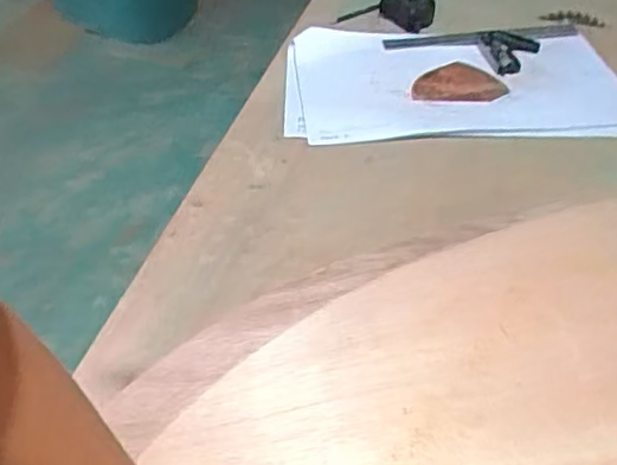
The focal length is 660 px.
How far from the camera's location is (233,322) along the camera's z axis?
608 millimetres

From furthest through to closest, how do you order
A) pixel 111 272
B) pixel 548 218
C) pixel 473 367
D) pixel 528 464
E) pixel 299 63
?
pixel 111 272
pixel 299 63
pixel 548 218
pixel 473 367
pixel 528 464

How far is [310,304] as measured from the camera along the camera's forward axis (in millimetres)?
616

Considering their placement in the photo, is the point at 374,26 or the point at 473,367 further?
the point at 374,26

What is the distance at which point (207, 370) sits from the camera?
0.569m

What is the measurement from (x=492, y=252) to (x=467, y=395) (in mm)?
160

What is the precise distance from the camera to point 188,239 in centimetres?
70.7

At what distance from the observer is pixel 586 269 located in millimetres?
615

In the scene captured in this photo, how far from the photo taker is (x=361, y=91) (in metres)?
0.848

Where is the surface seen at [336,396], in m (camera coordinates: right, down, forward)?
(0.023, 0.132, 0.535)

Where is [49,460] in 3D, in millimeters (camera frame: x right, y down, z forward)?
(-128, 112, 327)

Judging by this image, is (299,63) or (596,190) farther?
(299,63)

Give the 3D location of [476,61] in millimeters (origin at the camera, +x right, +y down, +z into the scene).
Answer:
(228, -232, 898)

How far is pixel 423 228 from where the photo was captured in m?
0.674

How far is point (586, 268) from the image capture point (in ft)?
2.018

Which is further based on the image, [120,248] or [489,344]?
[120,248]

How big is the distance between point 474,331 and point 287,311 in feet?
0.549

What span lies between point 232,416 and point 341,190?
30.8 centimetres

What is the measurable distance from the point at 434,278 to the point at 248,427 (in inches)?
8.59

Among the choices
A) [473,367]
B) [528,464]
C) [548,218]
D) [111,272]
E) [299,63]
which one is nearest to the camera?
[528,464]

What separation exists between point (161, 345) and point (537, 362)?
12.84 inches

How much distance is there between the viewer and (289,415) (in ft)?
1.717

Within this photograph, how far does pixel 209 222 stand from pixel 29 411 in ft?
1.377
